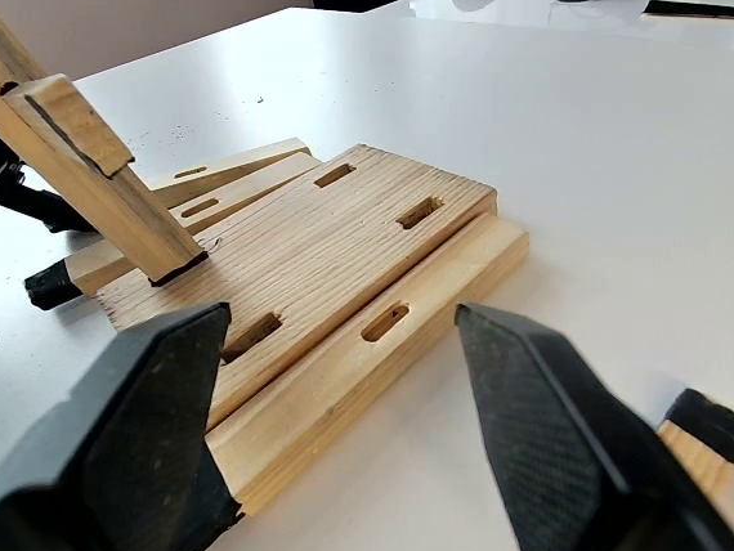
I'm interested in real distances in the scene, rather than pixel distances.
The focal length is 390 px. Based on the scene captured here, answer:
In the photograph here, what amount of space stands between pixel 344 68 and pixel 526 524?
0.579 metres

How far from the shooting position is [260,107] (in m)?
0.485

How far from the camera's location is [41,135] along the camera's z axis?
17.0 centimetres

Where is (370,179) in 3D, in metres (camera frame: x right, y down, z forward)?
(0.002, -0.067, 0.275)

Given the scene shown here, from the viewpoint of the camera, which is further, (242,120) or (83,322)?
(242,120)

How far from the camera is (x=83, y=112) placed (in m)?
0.172

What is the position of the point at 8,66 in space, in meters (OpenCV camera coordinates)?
(-0.154, -0.090, 0.165)

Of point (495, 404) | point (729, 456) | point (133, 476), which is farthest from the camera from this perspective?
point (729, 456)

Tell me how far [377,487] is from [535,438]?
0.109 metres

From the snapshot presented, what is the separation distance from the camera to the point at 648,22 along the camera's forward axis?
0.501 m

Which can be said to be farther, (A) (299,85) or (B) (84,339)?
(A) (299,85)

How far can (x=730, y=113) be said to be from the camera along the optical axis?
0.321 meters

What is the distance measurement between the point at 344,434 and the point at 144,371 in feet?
0.396

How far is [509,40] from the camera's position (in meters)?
0.521

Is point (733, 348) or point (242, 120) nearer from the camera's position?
point (733, 348)

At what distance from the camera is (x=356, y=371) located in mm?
168

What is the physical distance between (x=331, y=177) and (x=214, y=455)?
0.203 metres

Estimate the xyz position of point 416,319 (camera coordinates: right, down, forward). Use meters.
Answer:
(0.023, 0.021, 0.185)

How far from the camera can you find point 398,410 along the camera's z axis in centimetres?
17.6

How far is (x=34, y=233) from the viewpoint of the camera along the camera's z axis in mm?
346

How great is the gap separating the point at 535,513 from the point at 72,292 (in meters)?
0.300

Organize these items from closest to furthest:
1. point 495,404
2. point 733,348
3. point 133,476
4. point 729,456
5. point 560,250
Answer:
point 133,476, point 495,404, point 729,456, point 733,348, point 560,250
